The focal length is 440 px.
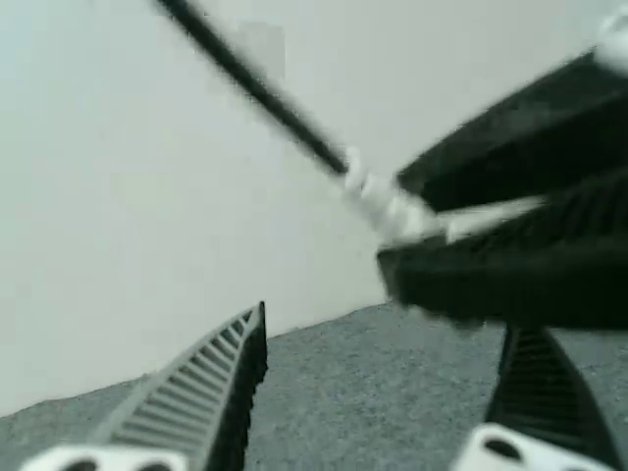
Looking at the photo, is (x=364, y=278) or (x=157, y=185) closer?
(x=157, y=185)

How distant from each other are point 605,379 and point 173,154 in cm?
50.3

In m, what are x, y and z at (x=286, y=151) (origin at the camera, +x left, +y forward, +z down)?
(0.034, 0.532, -0.103)

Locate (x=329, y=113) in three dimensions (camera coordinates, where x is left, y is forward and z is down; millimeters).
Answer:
(-18, 536, -150)

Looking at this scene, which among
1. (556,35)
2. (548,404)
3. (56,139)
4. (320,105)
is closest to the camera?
(548,404)

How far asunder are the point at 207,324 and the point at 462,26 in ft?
1.640

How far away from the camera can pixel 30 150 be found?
0.427 m

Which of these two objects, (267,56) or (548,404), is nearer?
(548,404)

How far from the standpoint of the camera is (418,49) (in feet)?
1.819

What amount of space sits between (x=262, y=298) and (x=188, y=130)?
0.759 ft

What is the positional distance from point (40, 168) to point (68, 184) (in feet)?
0.092

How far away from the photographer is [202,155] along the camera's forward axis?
0.495 metres

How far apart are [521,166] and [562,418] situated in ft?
0.182

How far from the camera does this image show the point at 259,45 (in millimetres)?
479

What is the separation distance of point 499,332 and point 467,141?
19.19 inches

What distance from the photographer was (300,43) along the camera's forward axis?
49.7 cm

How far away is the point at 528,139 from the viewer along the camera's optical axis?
0.100m

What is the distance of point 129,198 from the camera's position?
0.477m

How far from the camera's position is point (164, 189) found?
0.490m

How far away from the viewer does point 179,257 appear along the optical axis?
52.1 centimetres

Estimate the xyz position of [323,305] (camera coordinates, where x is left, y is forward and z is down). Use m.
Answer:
(-0.013, 0.625, 0.096)

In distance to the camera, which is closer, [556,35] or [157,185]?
[157,185]

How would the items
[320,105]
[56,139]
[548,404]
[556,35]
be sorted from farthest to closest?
[556,35] → [320,105] → [56,139] → [548,404]
